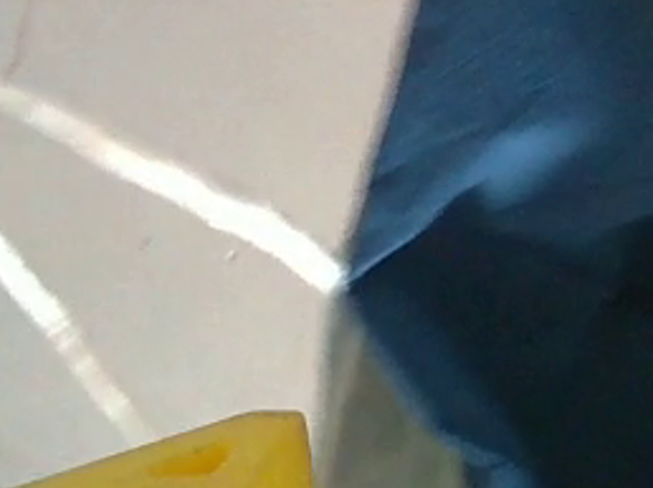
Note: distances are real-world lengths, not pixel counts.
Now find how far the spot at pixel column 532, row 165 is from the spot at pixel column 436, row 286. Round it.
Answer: 1 in
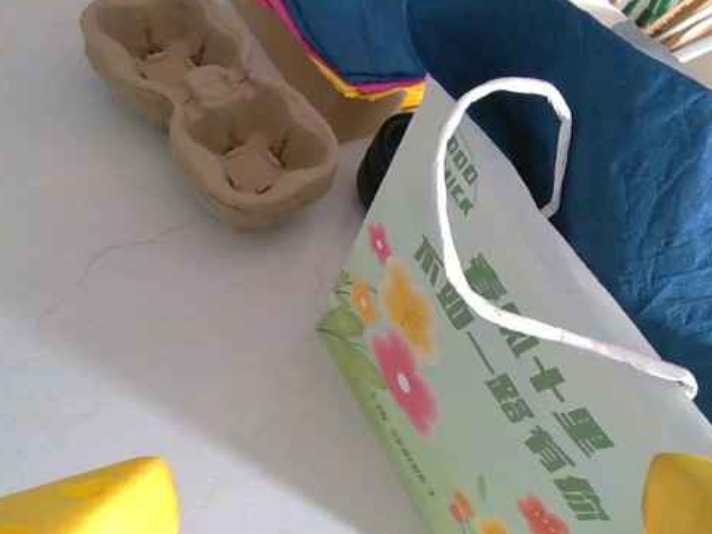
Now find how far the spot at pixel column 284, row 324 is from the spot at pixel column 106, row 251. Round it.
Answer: 5 in
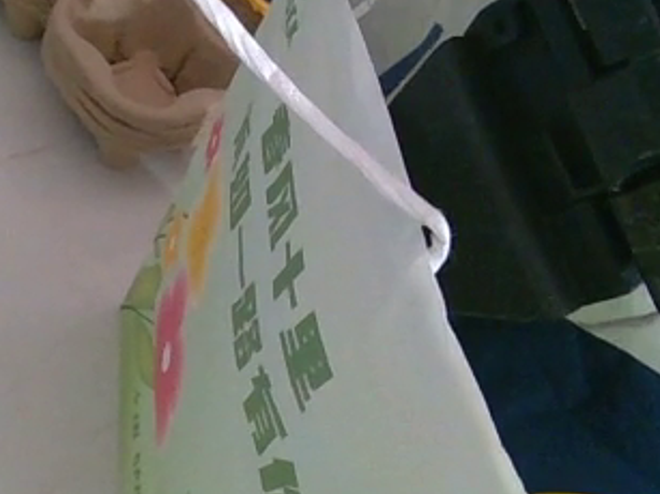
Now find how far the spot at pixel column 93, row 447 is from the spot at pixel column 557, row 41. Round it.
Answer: 12 in
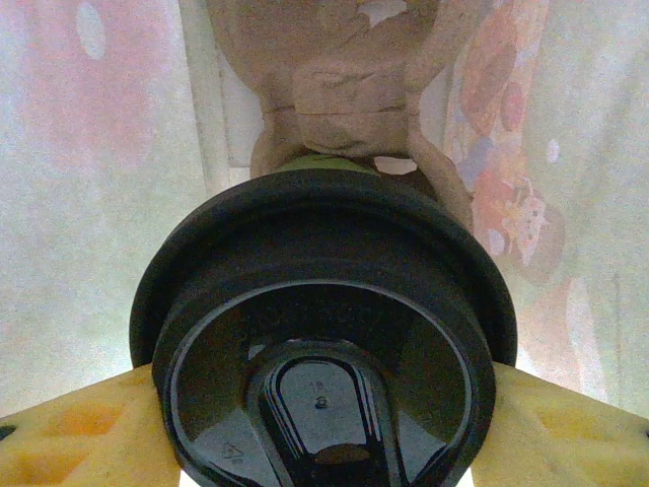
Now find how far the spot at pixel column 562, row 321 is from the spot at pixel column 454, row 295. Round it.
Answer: 8 in
